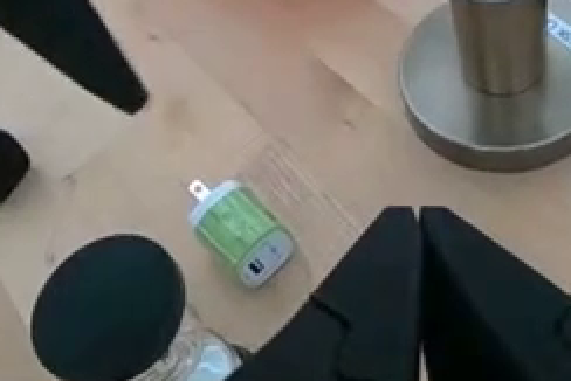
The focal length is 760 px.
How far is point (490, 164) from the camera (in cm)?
32.7
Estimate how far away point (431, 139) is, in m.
0.34
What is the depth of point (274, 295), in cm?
31.7
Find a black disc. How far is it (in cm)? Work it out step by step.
Position in the image: (111, 302)
Opposite edges: (41, 362), (174, 262)
Size in pixels = √((174 − 41)² + (362 − 262)²) = 166 px
Real size ≈ 4.5 cm
Distance = focal length × real size ÷ size in pixels = 760 × 4.5 ÷ 166 = 20.6 cm
